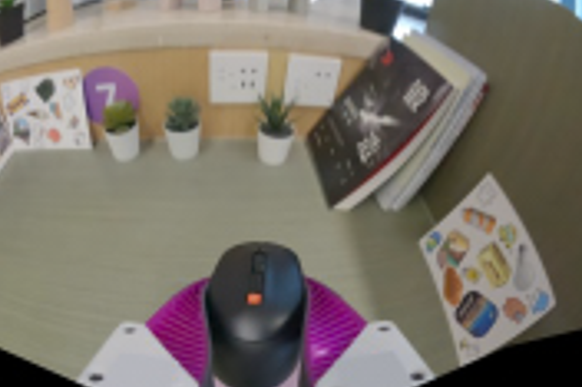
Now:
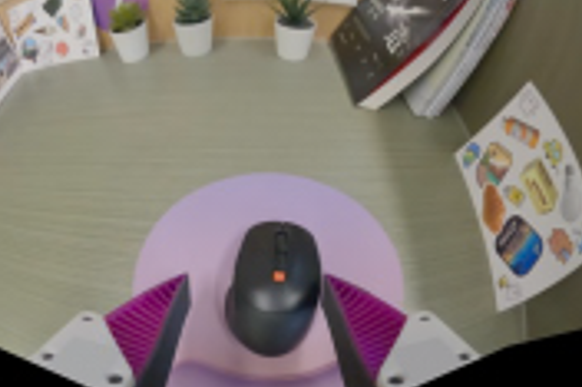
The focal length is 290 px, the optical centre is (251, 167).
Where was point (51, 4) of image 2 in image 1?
[44, 89]
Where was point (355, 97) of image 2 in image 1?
[330, 200]
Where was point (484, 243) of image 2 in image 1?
[445, 313]
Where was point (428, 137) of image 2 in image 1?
[395, 229]
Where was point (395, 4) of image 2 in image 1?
[368, 111]
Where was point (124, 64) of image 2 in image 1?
[116, 162]
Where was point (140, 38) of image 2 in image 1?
[132, 139]
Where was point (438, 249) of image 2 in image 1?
[403, 327]
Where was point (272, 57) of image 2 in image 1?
[254, 161]
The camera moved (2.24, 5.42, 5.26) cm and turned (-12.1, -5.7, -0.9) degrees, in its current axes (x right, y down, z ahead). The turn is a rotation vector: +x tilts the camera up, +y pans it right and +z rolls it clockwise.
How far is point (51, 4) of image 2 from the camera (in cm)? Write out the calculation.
Match in image 1: (44, 89)
Lens distortion: too large to triangulate
Depth: about 34.9 cm
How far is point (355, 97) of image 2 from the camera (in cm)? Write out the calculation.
Match in image 1: (330, 200)
Lens distortion: too large to triangulate
Depth: about 35.3 cm
